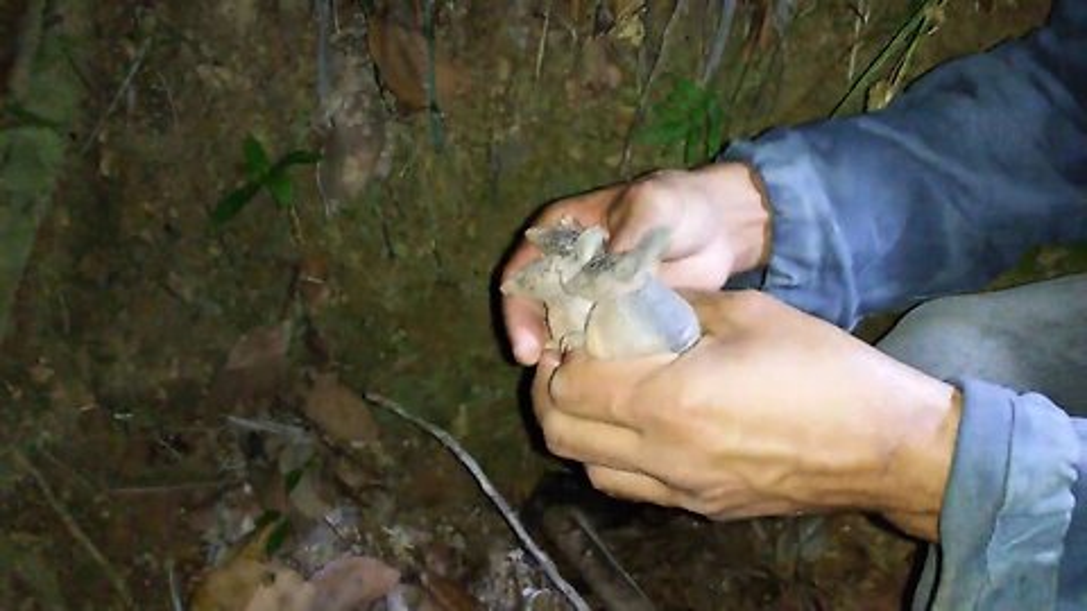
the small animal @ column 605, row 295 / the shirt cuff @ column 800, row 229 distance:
126 mm.
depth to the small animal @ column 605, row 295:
576 mm.
